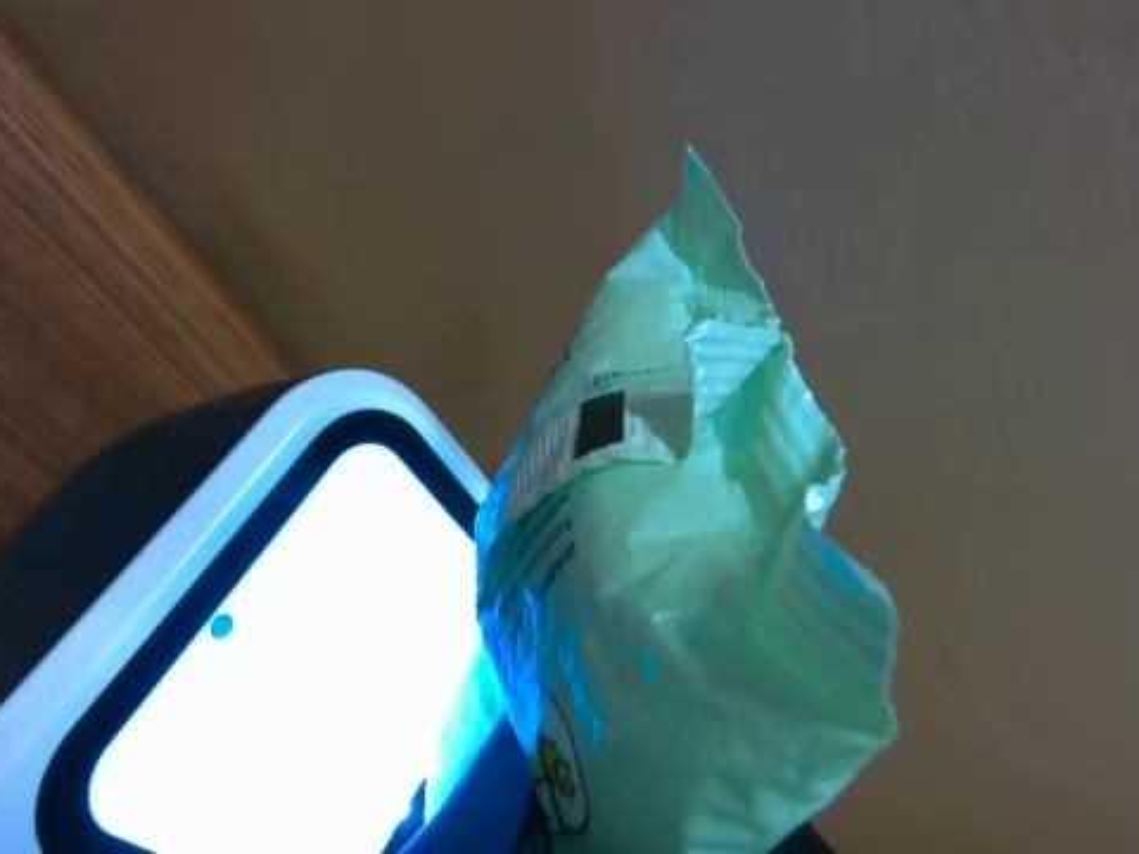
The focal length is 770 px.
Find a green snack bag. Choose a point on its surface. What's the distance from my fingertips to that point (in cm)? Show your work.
Where the fingertips would meet: pixel (622, 707), depth: about 9.5 cm
Green snack bag: pixel (686, 620), depth: about 6.8 cm
Forward = object depth - fingertip depth = 6.8 - 9.5 = -2.7 cm
Right of the fingertips: about 0.6 cm
Down from the fingertips: about -1.8 cm
Total distance = sqrt(forward^2 + right^2 + down^2) = sqrt((-2.7)^2 + 0.6^2 + (-1.8)^2) = 3.3 cm
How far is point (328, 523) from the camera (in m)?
0.139
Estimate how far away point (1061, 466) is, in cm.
23.2
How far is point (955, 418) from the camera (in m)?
0.226
